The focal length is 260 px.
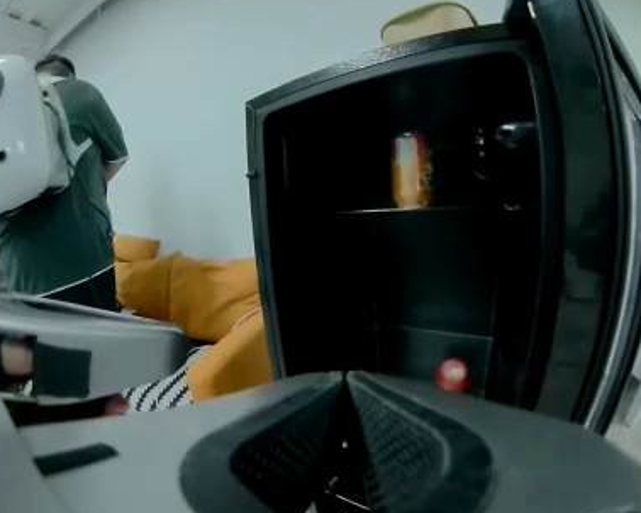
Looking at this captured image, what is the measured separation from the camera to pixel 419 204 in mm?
334

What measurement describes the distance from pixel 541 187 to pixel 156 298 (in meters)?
1.33

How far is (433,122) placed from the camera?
0.933ft

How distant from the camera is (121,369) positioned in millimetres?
89

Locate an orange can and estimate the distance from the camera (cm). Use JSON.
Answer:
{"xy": [411, 170], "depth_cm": 32.9}

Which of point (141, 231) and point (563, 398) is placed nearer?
point (563, 398)

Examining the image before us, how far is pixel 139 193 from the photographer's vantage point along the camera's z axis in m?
1.32

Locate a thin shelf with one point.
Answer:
(424, 210)

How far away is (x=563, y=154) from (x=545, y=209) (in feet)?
0.15

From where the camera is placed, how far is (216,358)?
606 millimetres

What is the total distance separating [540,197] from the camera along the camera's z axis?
17.9cm

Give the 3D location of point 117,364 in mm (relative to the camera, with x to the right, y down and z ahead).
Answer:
(-84, 45, 88)

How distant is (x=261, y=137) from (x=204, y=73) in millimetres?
1203

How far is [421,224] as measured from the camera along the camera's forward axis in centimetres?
49.8

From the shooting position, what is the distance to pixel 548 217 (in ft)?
0.50

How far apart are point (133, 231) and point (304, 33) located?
1.43 metres

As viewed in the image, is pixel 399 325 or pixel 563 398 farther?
pixel 399 325

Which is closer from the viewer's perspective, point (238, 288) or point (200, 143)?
point (238, 288)

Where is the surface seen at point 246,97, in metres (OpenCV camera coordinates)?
(-0.349, -0.726, 1.047)
